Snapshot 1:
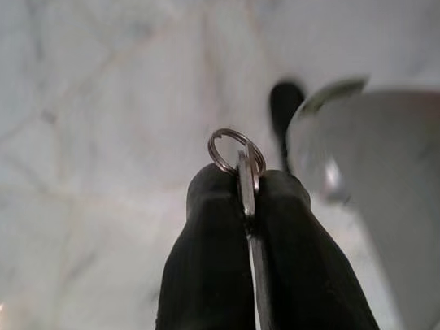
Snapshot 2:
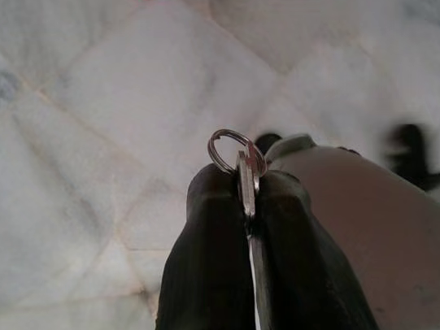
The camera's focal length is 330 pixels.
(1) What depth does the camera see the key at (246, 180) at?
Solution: 3.3 in.
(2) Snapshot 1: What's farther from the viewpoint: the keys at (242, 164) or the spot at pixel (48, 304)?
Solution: The spot at pixel (48, 304).
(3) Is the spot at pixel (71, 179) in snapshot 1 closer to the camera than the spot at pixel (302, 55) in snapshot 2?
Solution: No.
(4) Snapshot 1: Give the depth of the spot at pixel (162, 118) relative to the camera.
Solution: 24.7 in.
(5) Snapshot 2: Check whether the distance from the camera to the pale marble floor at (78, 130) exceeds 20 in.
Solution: Yes.
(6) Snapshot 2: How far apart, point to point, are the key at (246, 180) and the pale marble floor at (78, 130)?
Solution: 23.2 in.
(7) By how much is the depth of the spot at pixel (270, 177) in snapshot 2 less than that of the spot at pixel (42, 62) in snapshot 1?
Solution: 22.0 in.
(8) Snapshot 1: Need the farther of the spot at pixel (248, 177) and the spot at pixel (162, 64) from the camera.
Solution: The spot at pixel (162, 64).
